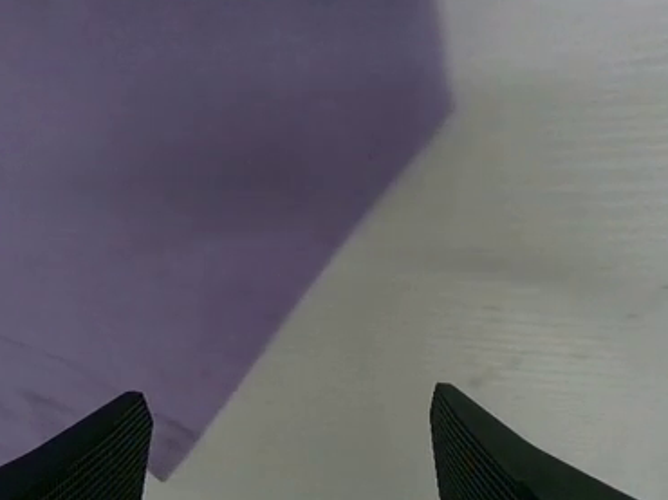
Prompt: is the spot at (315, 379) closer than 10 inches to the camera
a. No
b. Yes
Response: b. Yes

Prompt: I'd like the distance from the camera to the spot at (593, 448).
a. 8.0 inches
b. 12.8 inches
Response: a. 8.0 inches

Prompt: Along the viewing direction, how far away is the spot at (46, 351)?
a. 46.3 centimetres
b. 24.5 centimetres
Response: b. 24.5 centimetres

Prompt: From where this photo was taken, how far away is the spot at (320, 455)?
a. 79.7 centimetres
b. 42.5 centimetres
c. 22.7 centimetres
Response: c. 22.7 centimetres

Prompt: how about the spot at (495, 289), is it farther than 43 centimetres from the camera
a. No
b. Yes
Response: a. No

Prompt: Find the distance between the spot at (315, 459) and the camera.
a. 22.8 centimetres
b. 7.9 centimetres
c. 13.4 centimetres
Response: a. 22.8 centimetres

